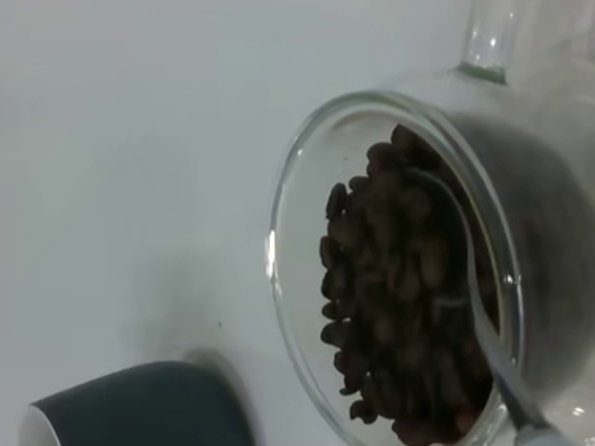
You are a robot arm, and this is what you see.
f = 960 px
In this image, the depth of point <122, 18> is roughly 19 inches.
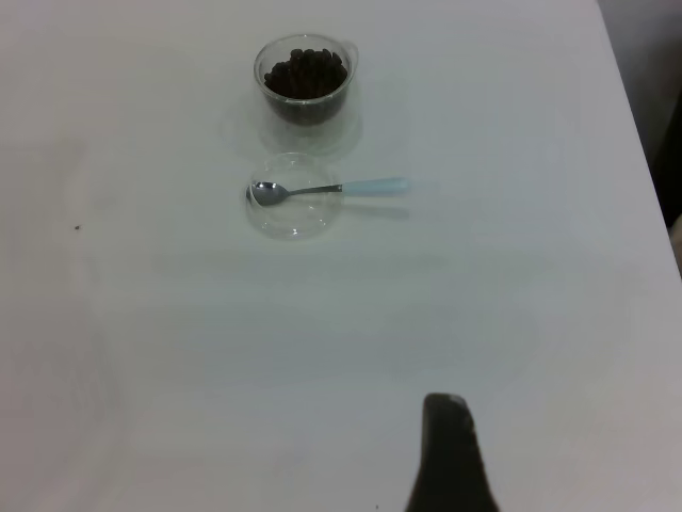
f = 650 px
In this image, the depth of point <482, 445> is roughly 18 inches.
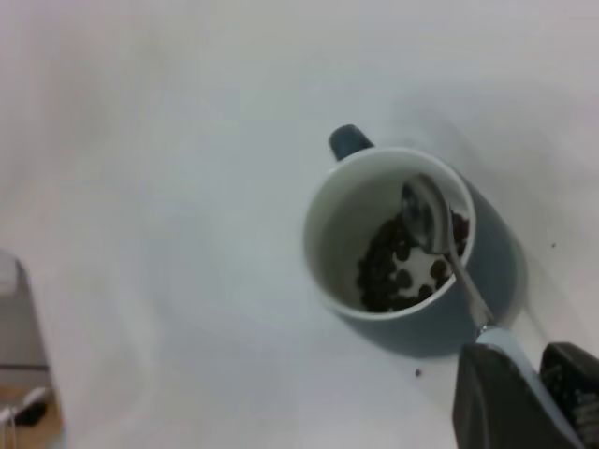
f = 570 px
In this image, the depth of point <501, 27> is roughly 13 inches.
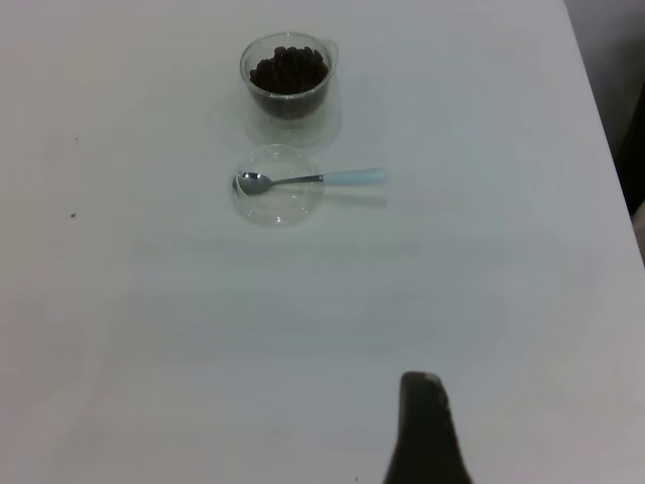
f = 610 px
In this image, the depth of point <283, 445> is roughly 18 inches.
